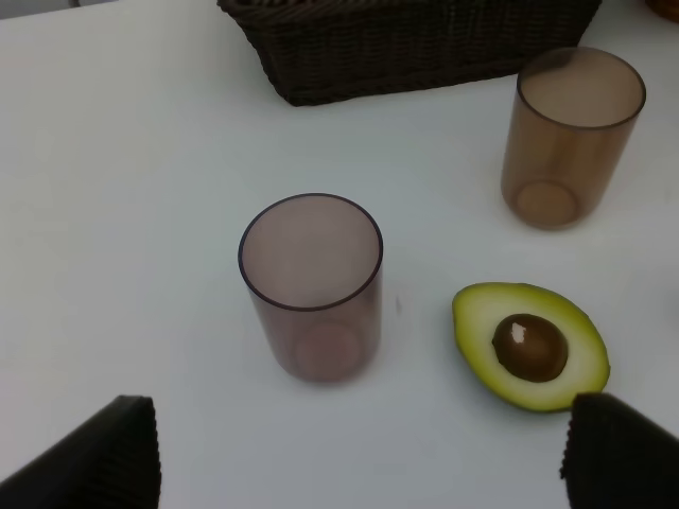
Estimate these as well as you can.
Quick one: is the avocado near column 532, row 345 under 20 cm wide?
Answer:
yes
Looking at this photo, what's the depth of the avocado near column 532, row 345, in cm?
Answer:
34 cm
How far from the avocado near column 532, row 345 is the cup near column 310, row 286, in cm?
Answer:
13 cm
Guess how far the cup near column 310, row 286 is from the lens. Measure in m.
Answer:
0.40 m
